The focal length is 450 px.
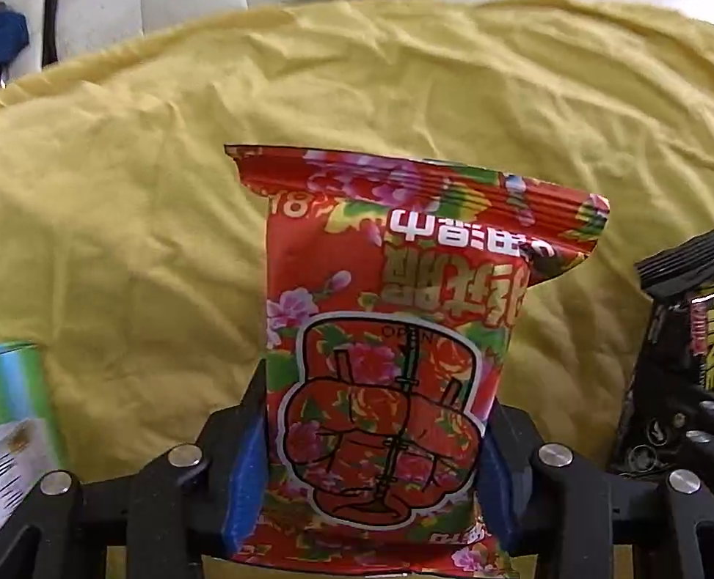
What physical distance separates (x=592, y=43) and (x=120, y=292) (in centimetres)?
21.8

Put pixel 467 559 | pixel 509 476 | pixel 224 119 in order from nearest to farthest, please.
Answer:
pixel 509 476, pixel 467 559, pixel 224 119

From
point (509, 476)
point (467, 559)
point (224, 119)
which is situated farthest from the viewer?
point (224, 119)

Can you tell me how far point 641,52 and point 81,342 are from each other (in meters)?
0.272

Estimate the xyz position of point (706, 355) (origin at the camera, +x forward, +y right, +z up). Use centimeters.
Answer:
(11.1, 11.1, -2.4)

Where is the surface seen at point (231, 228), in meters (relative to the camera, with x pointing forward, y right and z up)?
(0.149, -0.043, 0.020)

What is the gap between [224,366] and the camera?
155 millimetres

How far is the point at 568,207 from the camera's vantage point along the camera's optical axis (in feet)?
0.268

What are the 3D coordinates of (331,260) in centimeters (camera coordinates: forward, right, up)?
(8.3, -0.5, 0.5)

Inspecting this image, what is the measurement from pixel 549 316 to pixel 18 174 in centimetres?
21.9

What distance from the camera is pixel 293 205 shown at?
8.3 centimetres

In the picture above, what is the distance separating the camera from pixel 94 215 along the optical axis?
144 mm

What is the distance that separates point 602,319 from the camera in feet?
0.523

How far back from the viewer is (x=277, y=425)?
0.094 m

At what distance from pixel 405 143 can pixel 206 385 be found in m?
0.112

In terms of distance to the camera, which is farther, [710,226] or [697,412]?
[710,226]

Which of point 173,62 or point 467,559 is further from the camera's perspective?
point 173,62

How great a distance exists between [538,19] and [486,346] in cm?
15.8

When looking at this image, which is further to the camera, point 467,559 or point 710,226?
point 710,226

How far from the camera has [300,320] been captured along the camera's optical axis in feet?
0.284

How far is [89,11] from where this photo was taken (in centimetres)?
43.6

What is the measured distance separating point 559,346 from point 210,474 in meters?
0.135

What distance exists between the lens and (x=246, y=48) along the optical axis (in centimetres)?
15.2
